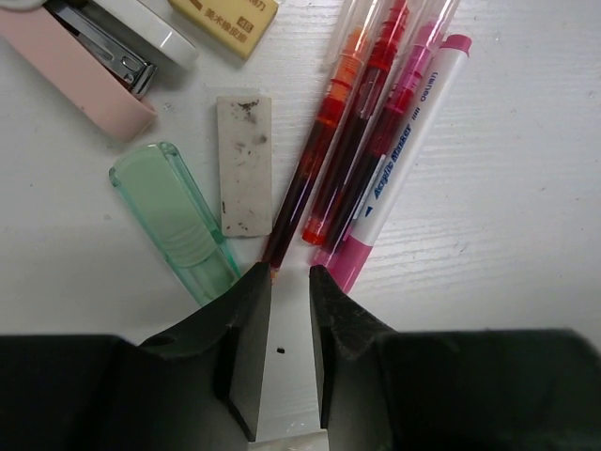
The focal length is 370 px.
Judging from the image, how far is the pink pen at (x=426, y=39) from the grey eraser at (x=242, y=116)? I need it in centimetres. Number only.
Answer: 8
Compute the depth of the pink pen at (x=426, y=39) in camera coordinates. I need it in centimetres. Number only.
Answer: 14
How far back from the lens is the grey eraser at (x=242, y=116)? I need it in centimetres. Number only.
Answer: 14
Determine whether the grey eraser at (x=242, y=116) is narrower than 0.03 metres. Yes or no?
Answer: yes
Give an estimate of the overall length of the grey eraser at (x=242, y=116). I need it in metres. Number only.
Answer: 0.05
